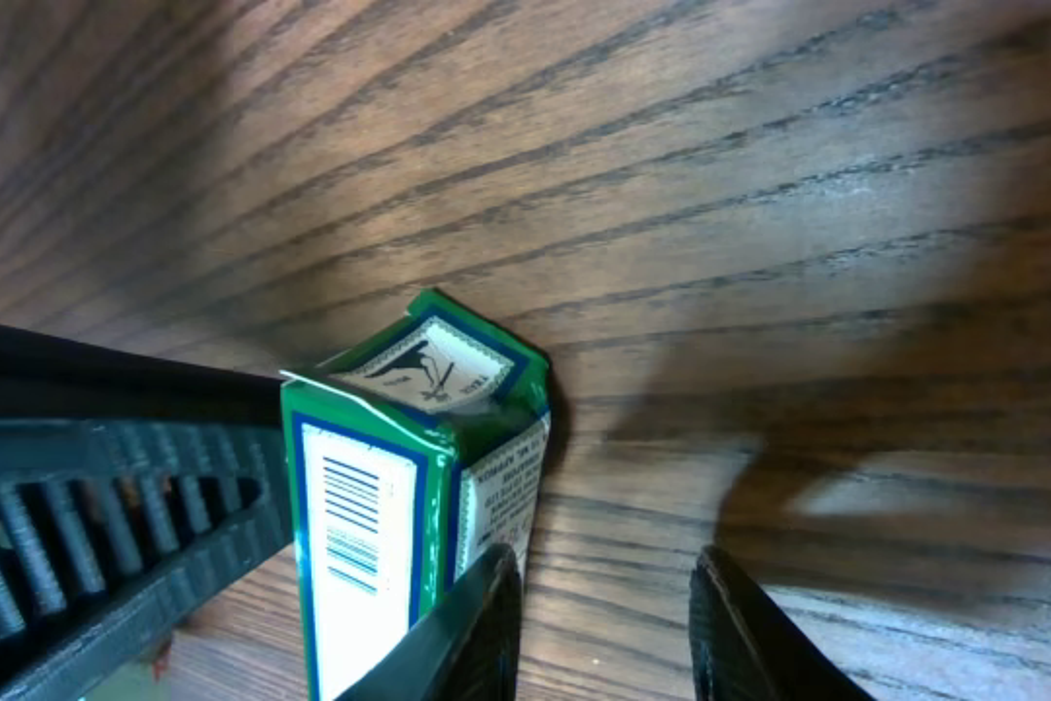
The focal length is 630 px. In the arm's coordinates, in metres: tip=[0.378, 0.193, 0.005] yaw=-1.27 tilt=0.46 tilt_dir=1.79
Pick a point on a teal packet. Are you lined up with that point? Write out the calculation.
Teal packet: at (415, 415)
Going straight down, the gripper lands at: (635, 529)
Gap right in the picture ≈ -0.021 m
Gap up in the picture ≈ 0.028 m
Picture right, in the arm's axes = (cos(yaw), sin(yaw)) = (cos(-1.27), sin(-1.27)) = (0.296, -0.955)
Picture up, in the arm's axes = (-sin(yaw), cos(yaw)) = (0.955, 0.296)
Move = gap right × picture right + gap up × picture up = -0.021 × (0.296, -0.955) + 0.028 × (0.955, 0.296) = (0.021, 0.028) m
Target = tip + move = (0.378, 0.193) + (0.021, 0.028) = (0.399, 0.221) m
Distance to move = √(0.021² + 0.028²) = 0.035 m
Lined up (within 0.02 m)? 0.035 ≥ 0.02, so no
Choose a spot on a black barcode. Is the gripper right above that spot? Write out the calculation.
Black barcode: at (349, 479)
Going straight down, the gripper lands at: (635, 529)
Gap right in the picture ≈ -0.030 m
Gap up in the picture ≈ 0.019 m
Picture right, in the arm's axes = (cos(yaw), sin(yaw)) = (cos(-1.27), sin(-1.27)) = (0.296, -0.955)
Picture up, in the arm's axes = (-sin(yaw), cos(yaw)) = (0.955, 0.296)
Move = gap right × picture right + gap up × picture up = -0.030 × (0.296, -0.955) + 0.019 × (0.955, 0.296) = (0.009, 0.034) m
Target = tip + move = (0.378, 0.193) + (0.009, 0.034) = (0.387, 0.227) m
Distance to move = √(0.009² + 0.034²) = 0.035 m
Lined up (within 0.02 m)? 0.035 ≥ 0.02, so no
